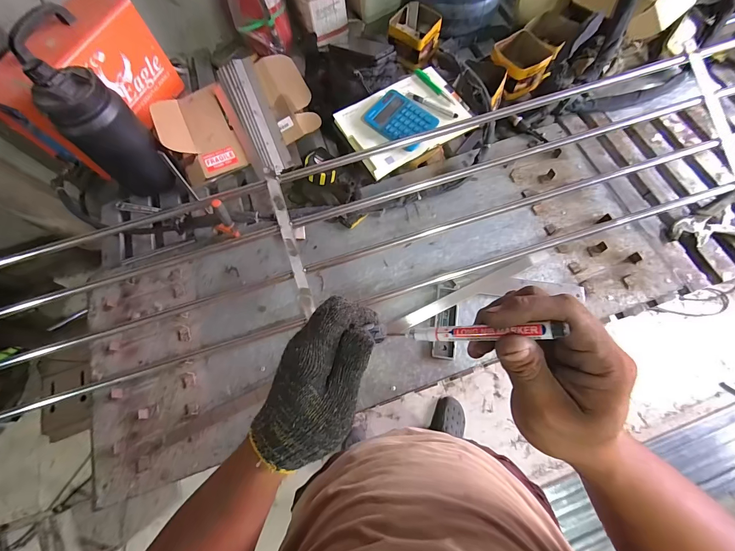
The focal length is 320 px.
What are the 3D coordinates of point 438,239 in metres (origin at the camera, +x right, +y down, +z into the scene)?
(0.160, -0.081, 0.721)

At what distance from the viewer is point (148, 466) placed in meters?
0.594

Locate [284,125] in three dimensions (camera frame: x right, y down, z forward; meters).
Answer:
(-0.205, -0.370, 0.790)

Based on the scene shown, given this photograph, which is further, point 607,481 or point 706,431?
point 706,431

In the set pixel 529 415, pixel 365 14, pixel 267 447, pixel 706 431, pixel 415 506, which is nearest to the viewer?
pixel 529 415

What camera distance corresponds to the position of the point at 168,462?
598mm

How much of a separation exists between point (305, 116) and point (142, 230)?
0.483m

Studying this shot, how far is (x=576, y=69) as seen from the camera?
0.881 metres

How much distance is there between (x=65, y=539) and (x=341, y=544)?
5.533 feet

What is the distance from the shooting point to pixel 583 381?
19.9cm

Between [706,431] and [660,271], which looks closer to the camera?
[660,271]

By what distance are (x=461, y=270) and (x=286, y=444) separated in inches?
20.61

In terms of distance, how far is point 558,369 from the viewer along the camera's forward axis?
214 millimetres

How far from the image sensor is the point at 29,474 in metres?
1.387

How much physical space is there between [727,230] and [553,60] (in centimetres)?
54.7

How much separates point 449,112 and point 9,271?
5.944 feet

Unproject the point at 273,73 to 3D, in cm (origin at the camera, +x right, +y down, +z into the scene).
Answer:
(-24.0, -51.7, 81.9)

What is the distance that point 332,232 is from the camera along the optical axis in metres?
0.746

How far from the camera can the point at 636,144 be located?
78.8 cm

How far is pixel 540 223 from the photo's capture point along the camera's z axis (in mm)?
723

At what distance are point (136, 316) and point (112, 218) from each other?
1.090ft

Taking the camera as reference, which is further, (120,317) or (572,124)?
(572,124)

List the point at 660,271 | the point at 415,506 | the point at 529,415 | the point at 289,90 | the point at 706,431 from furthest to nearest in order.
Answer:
the point at 706,431 > the point at 289,90 > the point at 660,271 > the point at 415,506 > the point at 529,415
